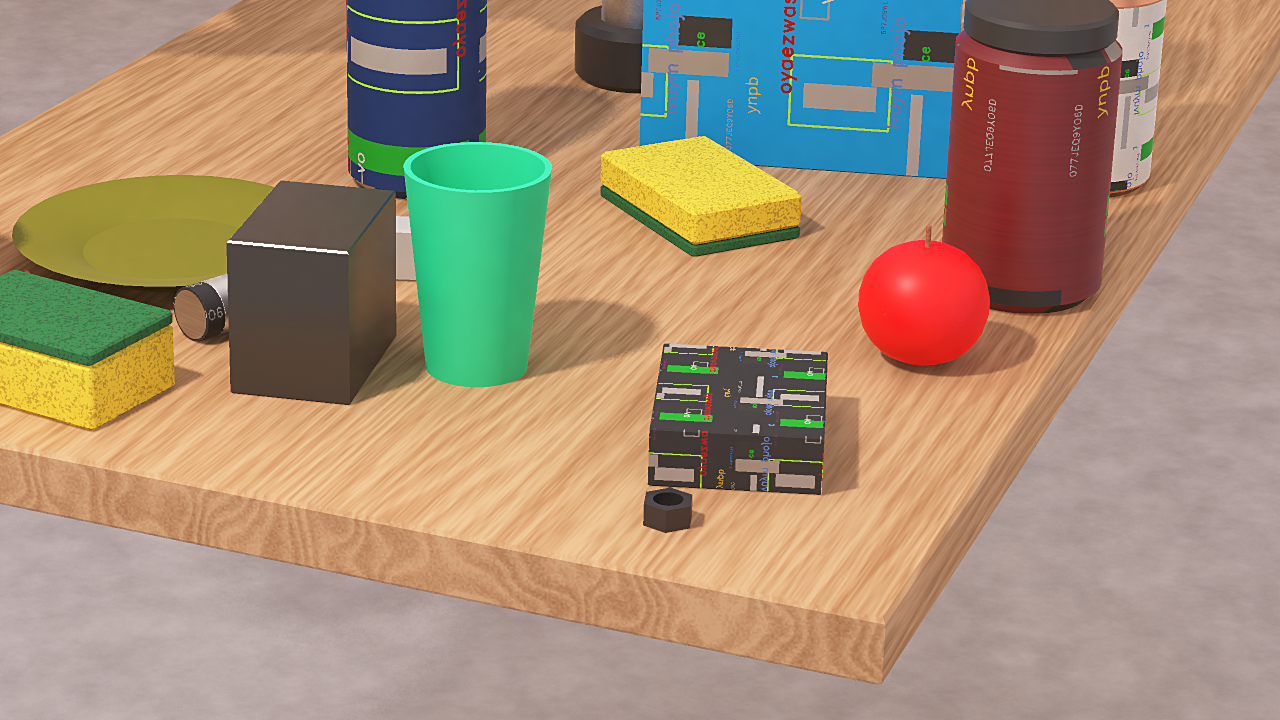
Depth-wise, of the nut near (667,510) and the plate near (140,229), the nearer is the nut.
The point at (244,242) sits 1.37 m from the camera.
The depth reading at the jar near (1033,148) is 1.47 m.
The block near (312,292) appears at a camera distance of 1.37 m.
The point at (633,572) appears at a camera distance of 1.25 m.
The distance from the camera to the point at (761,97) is 1.68 m.
